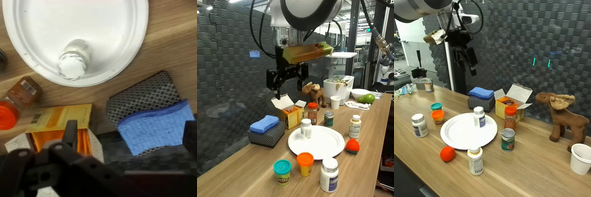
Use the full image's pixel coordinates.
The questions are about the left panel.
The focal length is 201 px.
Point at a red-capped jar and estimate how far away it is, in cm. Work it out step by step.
Pixel: (10, 105)
Edges: (5, 94), (22, 112)
Apparent size = √((22 − 5)² + (112 − 94)²) = 25 px
Actual size ≈ 3.8 cm
Depth = focal length × actual size / apparent size = 201 × 3.8 / 25 = 30.6 cm
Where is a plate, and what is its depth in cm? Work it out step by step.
Pixel: (22, 32)
Edges: (12, 43), (141, 43)
Apparent size = 141 − 12 = 129 px
Actual size ≈ 21.0 cm
Depth = focal length × actual size / apparent size = 201 × 21.0 / 129 = 32.7 cm
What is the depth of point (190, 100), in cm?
37.1
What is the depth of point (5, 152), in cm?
48.4
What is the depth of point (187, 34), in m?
0.32
